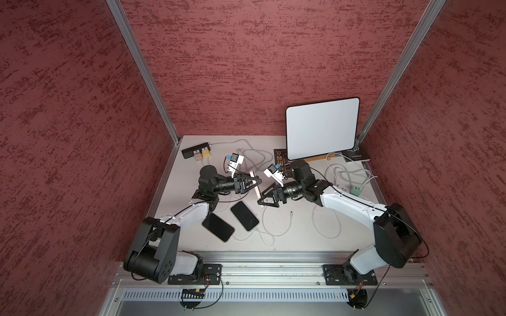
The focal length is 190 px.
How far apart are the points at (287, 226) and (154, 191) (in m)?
0.729
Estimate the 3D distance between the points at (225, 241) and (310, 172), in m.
0.480
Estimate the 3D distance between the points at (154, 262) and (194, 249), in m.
0.424
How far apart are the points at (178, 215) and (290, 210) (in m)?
0.557
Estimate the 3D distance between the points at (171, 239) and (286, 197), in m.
0.413
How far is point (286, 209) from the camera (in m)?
0.931
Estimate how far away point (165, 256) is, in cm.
42.6
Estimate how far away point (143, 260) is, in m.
0.429
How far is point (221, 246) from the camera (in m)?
0.830
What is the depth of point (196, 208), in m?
0.587
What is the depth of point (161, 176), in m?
1.108
